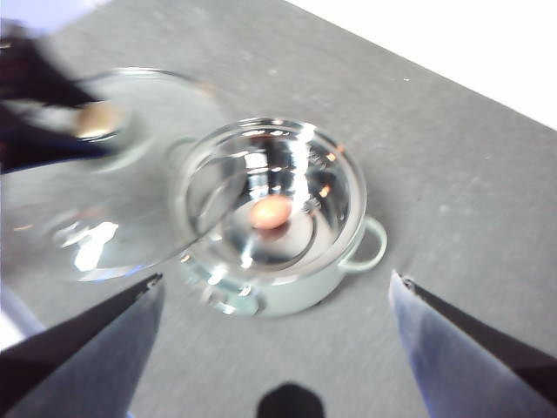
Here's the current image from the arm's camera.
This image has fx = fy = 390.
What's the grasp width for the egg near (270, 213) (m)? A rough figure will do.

0.06

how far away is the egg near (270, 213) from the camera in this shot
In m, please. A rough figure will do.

0.52

